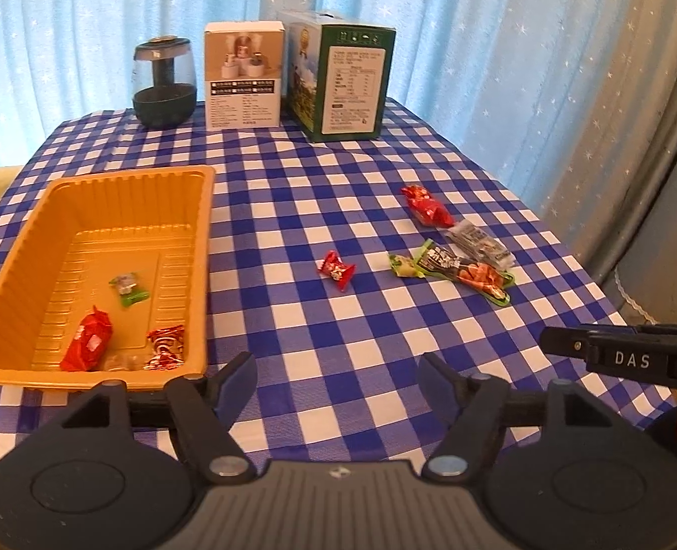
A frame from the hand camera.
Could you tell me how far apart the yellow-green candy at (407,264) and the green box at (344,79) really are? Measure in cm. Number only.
33.3
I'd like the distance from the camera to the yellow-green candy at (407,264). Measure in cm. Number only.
39.2
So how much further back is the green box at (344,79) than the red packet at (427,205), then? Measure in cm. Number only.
8.7
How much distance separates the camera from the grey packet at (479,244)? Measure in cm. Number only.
42.4
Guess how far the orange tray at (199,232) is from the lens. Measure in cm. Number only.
31.5
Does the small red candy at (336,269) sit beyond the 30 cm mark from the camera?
Yes
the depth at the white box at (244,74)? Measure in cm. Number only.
55.0
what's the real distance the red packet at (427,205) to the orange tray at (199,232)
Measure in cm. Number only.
27.0
